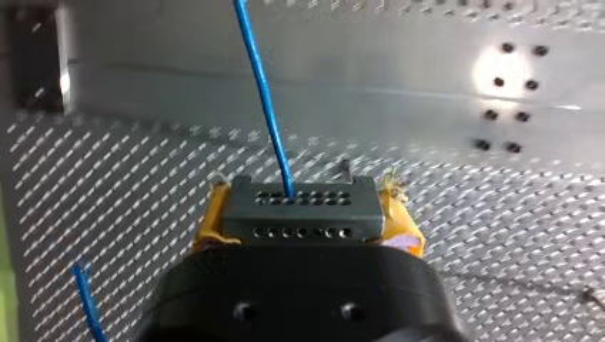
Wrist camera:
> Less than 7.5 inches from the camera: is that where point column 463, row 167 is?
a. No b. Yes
a.
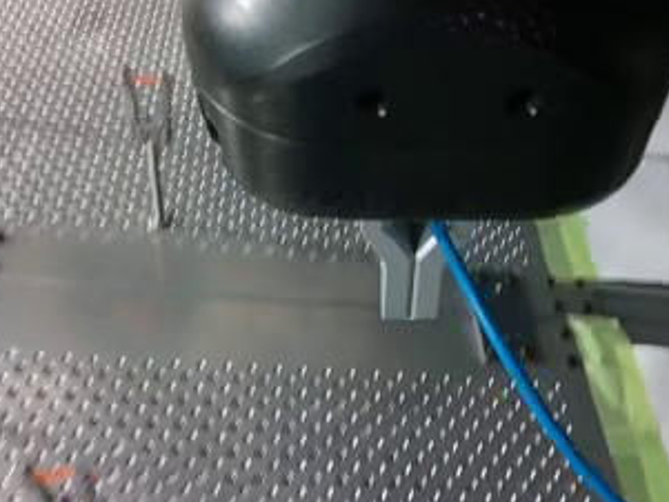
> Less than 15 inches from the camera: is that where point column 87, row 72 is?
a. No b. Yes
a.
